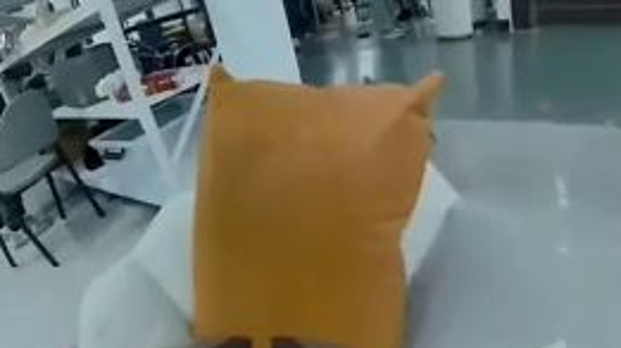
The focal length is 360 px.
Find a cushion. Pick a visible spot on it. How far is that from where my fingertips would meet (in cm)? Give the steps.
Where the fingertips would meet: pixel (242, 329), depth ~ 10.7 cm
Cushion: pixel (305, 175), depth ~ 48.0 cm
Ahead = object depth - fingertip depth = 48.0 - 10.7 = 37.3 cm
Right of the fingertips ~ 6.2 cm
Down from the fingertips ~ -3.3 cm
Straight-line distance = sqrt(ahead**2 + right**2 + down**2) = sqrt(37.3**2 + 6.2**2 + (-3.3)**2) = 38.0 cm
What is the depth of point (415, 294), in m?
0.54
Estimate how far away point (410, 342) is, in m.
0.51
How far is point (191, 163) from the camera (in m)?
1.56
